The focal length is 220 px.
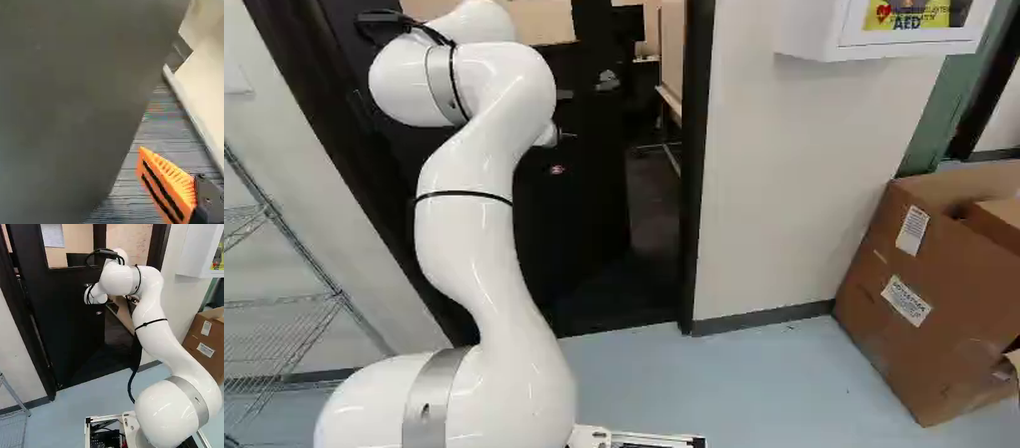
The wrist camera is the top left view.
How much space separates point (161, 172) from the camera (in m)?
0.162

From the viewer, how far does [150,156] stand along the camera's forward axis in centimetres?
17.9

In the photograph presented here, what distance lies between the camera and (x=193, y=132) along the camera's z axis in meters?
1.350

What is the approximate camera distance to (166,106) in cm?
145.2

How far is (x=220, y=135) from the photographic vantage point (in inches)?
49.31

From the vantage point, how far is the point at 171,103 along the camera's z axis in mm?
1475

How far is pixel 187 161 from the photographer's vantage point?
3.982ft

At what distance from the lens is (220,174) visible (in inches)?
47.25

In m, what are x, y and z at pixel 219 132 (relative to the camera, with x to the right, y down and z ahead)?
(0.490, 0.093, 1.259)

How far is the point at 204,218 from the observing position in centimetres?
12.9
